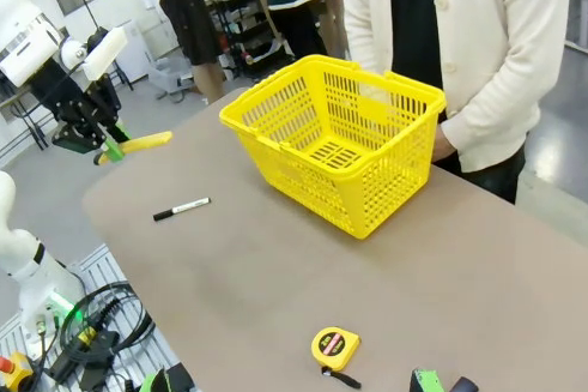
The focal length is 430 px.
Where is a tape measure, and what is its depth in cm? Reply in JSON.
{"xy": [334, 345], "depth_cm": 60.5}
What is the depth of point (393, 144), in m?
0.598
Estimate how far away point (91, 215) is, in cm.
103.6
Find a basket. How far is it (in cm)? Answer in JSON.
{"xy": [345, 138], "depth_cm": 91.4}
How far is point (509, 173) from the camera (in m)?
0.878
